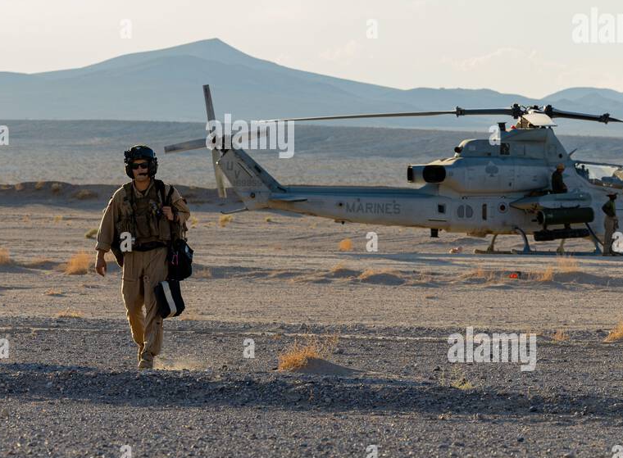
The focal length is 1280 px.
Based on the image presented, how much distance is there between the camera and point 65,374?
9415 millimetres

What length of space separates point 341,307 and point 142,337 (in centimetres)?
716

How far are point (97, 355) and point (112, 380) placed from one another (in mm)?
2238

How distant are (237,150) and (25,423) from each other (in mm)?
20646

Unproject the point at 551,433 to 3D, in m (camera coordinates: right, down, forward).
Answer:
(1.44, 1.23, 7.83)

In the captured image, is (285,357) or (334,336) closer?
(285,357)

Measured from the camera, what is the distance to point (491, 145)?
26.2 m

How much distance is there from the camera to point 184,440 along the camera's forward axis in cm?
735

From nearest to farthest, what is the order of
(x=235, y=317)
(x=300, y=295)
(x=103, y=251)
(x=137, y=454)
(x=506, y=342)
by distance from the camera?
(x=137, y=454)
(x=103, y=251)
(x=506, y=342)
(x=235, y=317)
(x=300, y=295)

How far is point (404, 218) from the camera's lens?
1014 inches

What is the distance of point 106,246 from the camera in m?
10.1

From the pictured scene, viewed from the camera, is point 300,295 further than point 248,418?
Yes

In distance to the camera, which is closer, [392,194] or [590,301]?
[590,301]

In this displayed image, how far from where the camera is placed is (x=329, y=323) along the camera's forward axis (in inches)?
589

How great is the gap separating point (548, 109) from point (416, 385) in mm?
16761

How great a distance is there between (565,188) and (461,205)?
2.09 metres

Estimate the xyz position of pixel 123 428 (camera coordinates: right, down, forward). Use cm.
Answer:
(-113, 120, 769)

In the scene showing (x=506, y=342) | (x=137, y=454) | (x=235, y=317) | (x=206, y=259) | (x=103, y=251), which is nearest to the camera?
(x=137, y=454)

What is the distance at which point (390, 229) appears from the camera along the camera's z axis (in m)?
38.8

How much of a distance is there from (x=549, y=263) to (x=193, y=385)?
52.3ft

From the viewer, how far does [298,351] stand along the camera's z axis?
434 inches

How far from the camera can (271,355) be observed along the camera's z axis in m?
11.6

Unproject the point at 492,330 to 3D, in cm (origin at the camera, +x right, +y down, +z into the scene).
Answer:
(195, 109, 1394)
